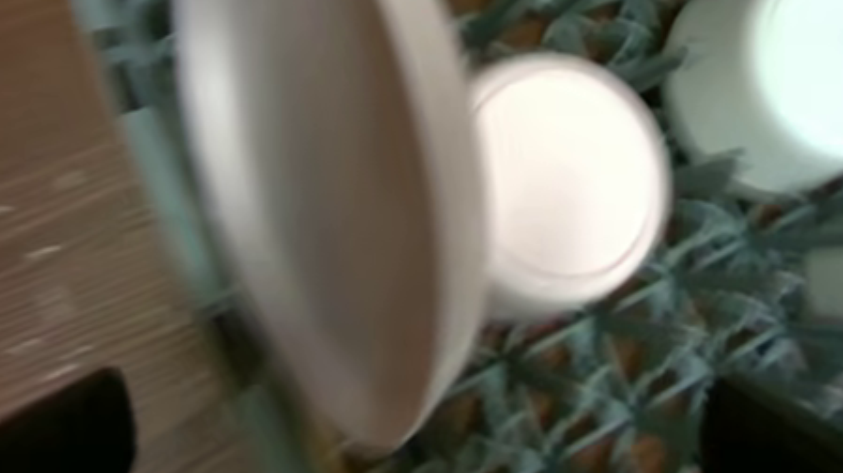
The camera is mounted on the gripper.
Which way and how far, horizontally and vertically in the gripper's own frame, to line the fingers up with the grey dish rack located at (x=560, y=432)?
71 mm to the right, 169 mm down
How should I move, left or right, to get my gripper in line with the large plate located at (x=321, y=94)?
Left
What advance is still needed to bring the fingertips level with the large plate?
106 mm
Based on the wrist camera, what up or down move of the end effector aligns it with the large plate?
18 mm up
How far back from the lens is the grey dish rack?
301 mm
